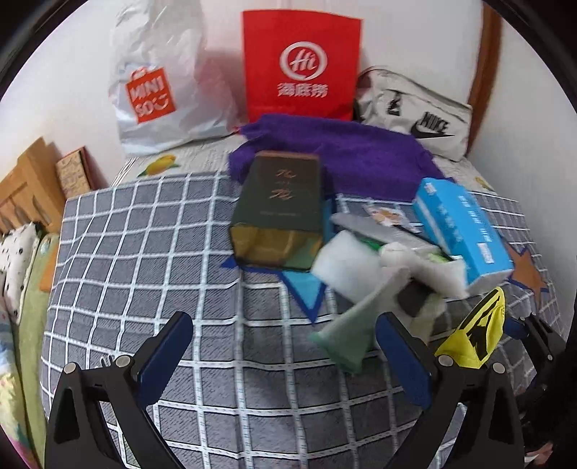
Query: Let's figure out how wide the dark green box at <275, 228> is. (in cm)
Result: Around 7.3 cm
Query: Distance from the blue tissue box at <453, 220> to the purple towel at <365, 160> (cm)?
Result: Around 19.8 cm
